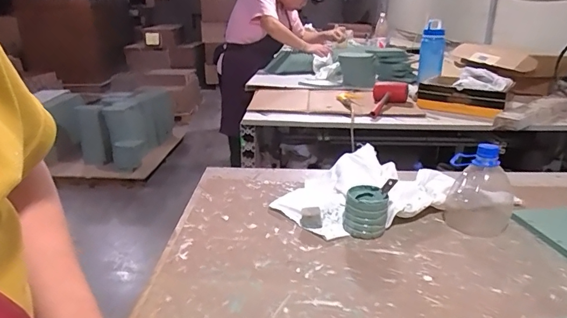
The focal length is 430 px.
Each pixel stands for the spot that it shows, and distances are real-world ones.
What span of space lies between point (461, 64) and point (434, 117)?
2.510 feet

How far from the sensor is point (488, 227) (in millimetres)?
689

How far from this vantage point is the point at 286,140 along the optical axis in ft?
6.896

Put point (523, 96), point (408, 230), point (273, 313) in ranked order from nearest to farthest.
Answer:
point (273, 313), point (408, 230), point (523, 96)

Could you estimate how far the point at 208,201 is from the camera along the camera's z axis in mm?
790

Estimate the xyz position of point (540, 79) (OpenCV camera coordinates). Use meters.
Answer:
(1.096, -0.339, 1.814)

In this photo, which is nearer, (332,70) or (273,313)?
(273,313)

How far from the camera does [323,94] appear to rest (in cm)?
191.1

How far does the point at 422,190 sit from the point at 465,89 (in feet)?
3.153

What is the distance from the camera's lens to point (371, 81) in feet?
6.862

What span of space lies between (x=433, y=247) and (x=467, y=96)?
1.081m

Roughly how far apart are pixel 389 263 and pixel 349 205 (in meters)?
0.107

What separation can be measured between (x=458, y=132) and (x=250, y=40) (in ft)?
5.257

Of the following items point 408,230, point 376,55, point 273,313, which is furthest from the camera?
point 376,55

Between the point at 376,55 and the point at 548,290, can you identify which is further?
the point at 376,55

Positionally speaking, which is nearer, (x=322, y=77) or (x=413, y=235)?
(x=413, y=235)

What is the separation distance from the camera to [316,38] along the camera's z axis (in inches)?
112.37

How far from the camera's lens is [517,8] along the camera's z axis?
2510 millimetres

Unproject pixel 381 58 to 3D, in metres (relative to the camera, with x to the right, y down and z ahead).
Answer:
(0.508, -0.525, 2.213)

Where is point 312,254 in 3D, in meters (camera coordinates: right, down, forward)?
(0.043, 0.140, 0.619)

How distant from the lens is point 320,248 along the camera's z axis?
63.4 centimetres

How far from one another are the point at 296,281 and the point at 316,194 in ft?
0.867

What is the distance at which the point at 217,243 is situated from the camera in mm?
649
